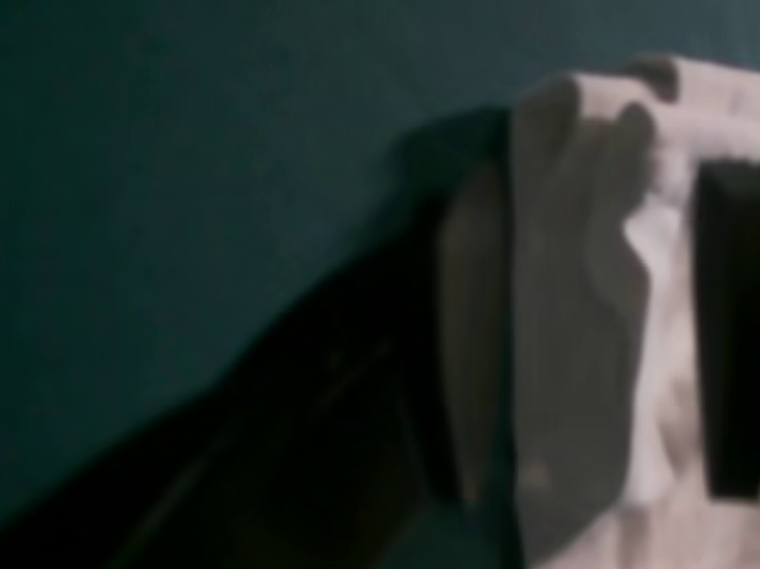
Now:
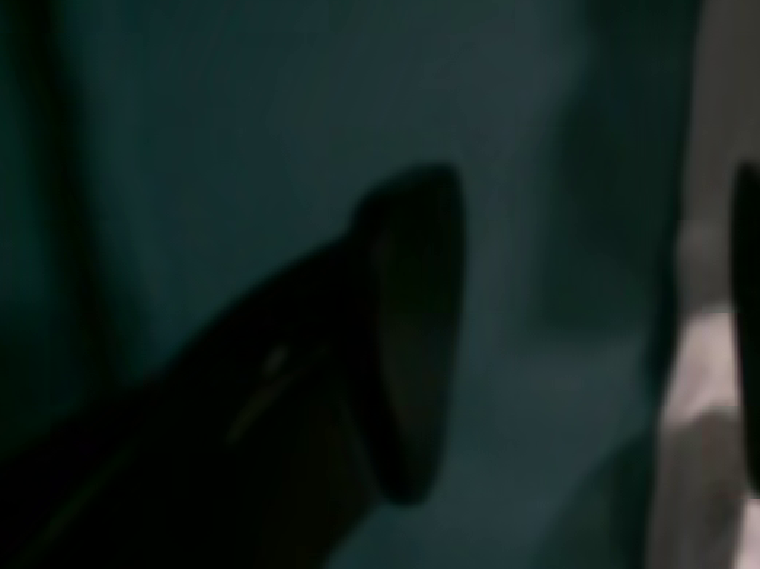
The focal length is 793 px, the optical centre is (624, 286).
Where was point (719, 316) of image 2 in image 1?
[573, 550]
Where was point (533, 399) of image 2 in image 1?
out of view
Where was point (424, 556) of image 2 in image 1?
out of view
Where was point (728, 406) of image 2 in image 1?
out of view
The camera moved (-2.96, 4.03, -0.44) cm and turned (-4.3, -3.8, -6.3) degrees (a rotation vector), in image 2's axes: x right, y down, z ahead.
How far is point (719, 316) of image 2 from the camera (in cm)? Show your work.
Match in image 1: (573, 550)
Lens distortion: small
With the camera's turn undone = (573, 550) rotated by (4.3, 3.8, 6.3) degrees = (601, 481)
Parallax in y = 481 - 316 = 165 px
Pixels from centre = 481 - 286 = 195 px
Depth = (focal length * move down - pixels from centre * move ahead) / parallax = (793 * 4.03 - 195 * (-0.44)) / 165 = (3195.79 - (-85.8)) / 165 = 3281.59 / 165 = 19.9 cm
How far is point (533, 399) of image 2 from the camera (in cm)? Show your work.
Match in image 1: out of view, so can't triangulate
Depth: about 17.0 cm
